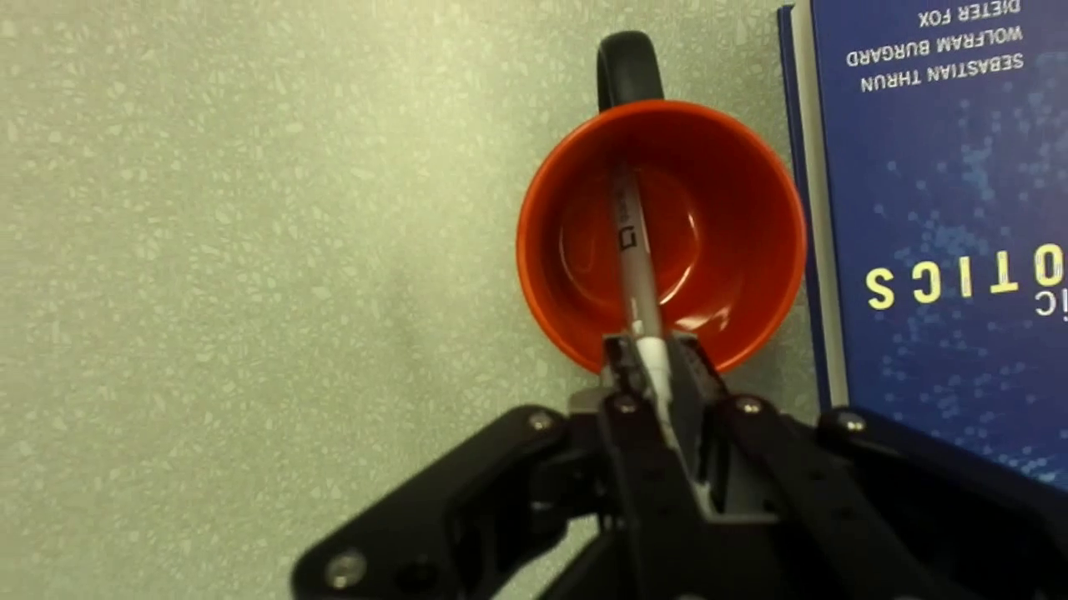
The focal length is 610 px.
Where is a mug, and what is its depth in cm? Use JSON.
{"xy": [751, 216], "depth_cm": 20.5}
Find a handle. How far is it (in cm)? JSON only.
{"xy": [630, 71], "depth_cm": 20.0}
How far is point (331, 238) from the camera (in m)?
0.277
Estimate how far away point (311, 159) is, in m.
0.273
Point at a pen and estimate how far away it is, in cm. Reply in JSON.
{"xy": [638, 274], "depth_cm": 18.9}
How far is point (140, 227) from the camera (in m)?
0.279
